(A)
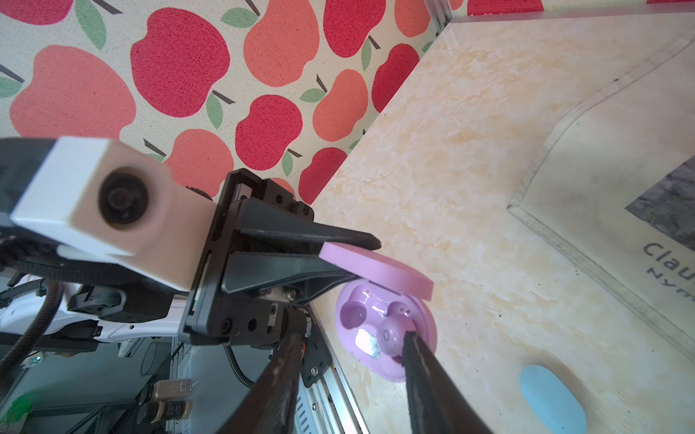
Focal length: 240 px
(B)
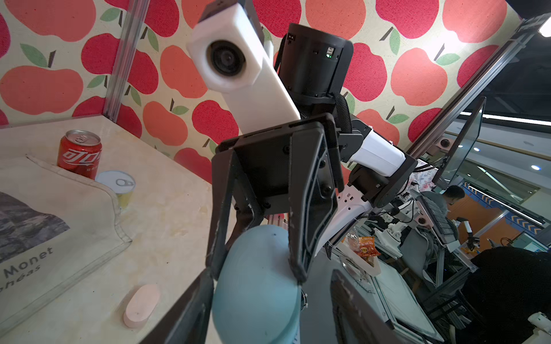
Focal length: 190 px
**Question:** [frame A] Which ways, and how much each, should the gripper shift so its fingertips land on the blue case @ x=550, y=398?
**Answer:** Right: 0.205 m, then down: 0.186 m, then forward: 0.081 m.

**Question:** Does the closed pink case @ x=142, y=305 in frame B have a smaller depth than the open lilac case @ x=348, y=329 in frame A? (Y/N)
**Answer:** N.

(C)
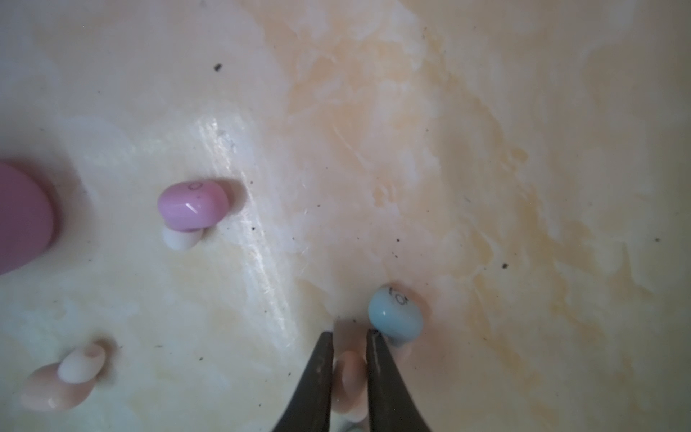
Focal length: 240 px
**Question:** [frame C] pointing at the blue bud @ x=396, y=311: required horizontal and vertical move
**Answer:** Right: 0.018 m, then up: 0.016 m.

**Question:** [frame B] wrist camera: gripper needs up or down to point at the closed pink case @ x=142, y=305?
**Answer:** Down.

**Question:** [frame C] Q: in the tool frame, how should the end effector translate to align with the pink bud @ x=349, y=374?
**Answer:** Right: 0.000 m, then down: 0.004 m.

